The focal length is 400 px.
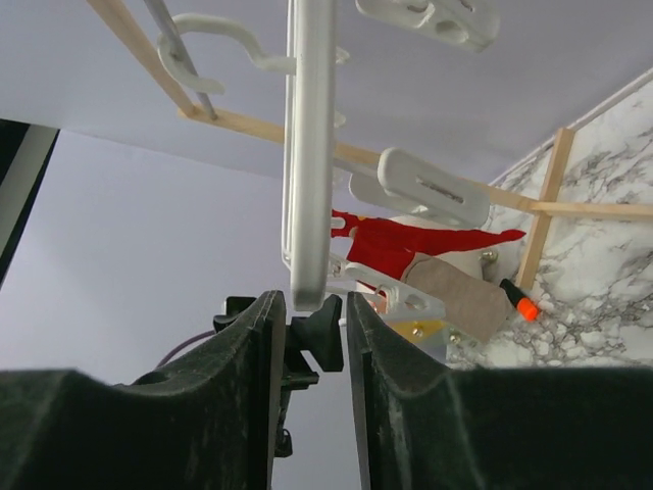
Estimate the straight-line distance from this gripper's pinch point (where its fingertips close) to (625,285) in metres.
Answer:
0.53

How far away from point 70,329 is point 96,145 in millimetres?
401

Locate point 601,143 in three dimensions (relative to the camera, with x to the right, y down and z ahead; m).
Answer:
(0.408, -0.157, 0.593)

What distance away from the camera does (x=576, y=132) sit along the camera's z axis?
0.65 metres

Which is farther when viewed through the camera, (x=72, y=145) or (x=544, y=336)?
(x=72, y=145)

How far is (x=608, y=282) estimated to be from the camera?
53.2 cm

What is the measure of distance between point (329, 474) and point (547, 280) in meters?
0.56

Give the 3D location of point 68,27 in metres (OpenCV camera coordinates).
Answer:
(-0.380, -0.322, 0.575)

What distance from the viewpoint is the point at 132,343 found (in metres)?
0.79

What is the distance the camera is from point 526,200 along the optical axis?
64.6 centimetres

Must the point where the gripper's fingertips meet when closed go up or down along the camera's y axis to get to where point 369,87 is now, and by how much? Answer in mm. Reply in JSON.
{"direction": "up", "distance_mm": 277}

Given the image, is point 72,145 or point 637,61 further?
point 72,145

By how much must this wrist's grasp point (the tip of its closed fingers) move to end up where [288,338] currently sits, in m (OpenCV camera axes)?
(-0.040, 0.080, 0.290)

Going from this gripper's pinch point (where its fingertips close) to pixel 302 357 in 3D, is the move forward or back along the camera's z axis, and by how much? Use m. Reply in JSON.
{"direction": "forward", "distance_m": 0.271}

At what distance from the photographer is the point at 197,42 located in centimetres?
57.5

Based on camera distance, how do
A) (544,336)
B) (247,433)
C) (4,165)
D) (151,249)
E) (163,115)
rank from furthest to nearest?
(4,165), (151,249), (163,115), (544,336), (247,433)

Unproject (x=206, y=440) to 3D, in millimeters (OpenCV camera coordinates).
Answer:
(-20, 31, 64)

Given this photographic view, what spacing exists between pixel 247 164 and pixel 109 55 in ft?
1.17

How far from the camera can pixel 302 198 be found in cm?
11.4

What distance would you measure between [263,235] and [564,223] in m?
0.60

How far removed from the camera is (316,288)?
0.12 meters

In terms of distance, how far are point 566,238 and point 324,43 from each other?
634 mm

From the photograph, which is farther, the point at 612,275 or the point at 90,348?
the point at 90,348

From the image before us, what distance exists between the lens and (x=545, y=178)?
0.66 m

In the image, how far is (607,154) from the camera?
0.58 m

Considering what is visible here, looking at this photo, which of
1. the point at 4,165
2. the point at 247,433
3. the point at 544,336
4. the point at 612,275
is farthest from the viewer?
the point at 4,165

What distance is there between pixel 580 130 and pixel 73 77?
33.55 inches
